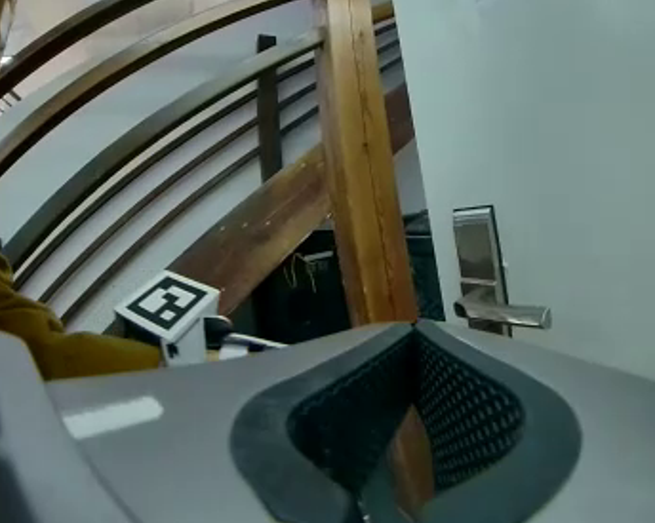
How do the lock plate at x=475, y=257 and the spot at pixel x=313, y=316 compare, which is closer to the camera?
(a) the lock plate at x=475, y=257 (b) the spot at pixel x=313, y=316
(a)
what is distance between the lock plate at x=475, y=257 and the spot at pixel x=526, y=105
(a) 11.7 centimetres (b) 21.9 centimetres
(b)
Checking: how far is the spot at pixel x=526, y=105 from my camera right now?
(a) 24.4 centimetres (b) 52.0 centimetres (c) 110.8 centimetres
(a)
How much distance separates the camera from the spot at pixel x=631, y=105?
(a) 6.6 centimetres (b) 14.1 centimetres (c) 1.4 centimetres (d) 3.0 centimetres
(b)
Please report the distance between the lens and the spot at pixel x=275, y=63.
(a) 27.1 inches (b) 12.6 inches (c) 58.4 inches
(a)
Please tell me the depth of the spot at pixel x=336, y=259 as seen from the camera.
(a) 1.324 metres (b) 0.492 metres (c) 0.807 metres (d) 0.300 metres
(a)
